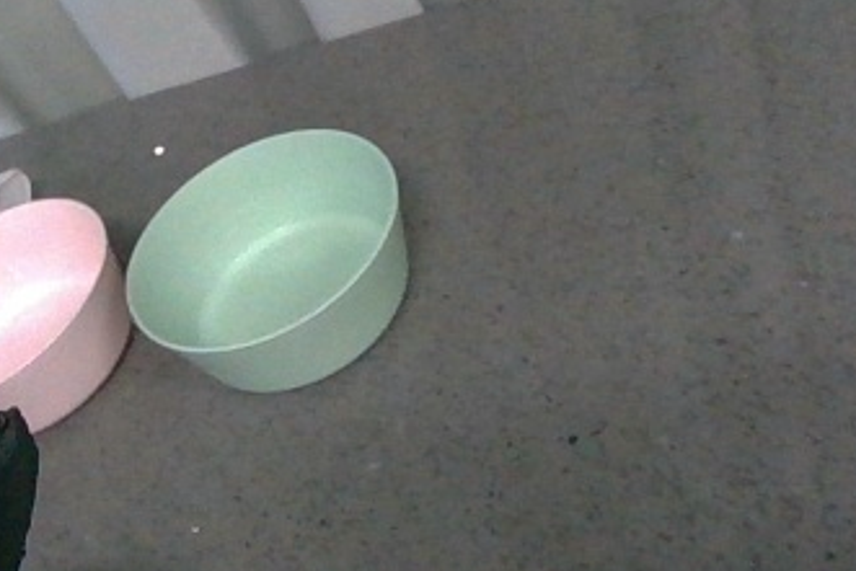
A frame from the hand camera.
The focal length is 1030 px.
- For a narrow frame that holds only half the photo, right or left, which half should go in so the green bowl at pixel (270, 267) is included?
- Left
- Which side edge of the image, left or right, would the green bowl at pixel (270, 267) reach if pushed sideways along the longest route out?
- Right
